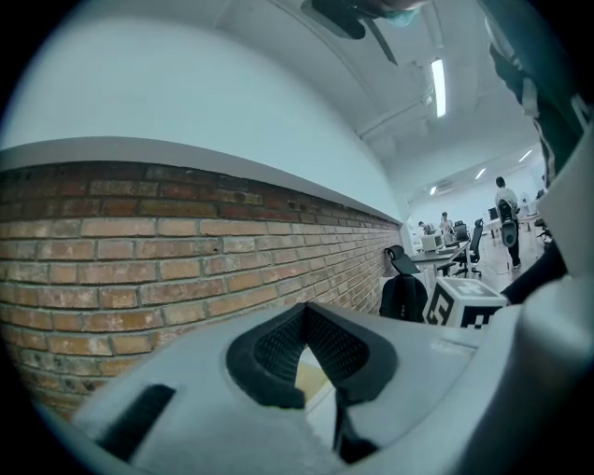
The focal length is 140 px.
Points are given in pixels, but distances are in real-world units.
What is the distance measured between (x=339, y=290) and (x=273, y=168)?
67.7 centimetres

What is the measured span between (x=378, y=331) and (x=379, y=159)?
3.898 meters

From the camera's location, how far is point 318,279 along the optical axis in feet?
2.103

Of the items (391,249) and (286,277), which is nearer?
(286,277)

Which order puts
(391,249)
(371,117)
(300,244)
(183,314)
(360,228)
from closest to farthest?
(183,314), (300,244), (360,228), (391,249), (371,117)

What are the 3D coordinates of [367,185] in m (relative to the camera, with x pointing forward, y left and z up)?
(1.196, -0.662, 0.493)

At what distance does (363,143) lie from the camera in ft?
6.395

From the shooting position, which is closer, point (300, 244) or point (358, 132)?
point (300, 244)

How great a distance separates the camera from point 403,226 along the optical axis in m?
2.712

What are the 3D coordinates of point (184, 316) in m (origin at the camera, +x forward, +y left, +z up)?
(0.283, 0.294, -0.207)

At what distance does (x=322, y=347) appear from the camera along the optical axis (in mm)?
83

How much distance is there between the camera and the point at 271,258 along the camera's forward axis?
1.674 ft

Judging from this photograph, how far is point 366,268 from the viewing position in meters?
1.034

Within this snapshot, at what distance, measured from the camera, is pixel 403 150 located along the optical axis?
2589 mm

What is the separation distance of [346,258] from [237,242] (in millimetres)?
664

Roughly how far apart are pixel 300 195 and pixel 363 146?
1.954m

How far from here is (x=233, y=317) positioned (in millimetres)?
366

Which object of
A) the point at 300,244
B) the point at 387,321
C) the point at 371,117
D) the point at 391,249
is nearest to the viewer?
the point at 387,321

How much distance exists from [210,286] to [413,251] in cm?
358.3

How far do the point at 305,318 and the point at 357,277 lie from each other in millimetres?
921

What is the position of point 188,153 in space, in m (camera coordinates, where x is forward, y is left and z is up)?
(0.283, 0.285, 0.219)

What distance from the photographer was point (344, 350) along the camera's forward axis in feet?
0.220

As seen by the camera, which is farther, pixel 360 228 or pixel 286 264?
pixel 360 228
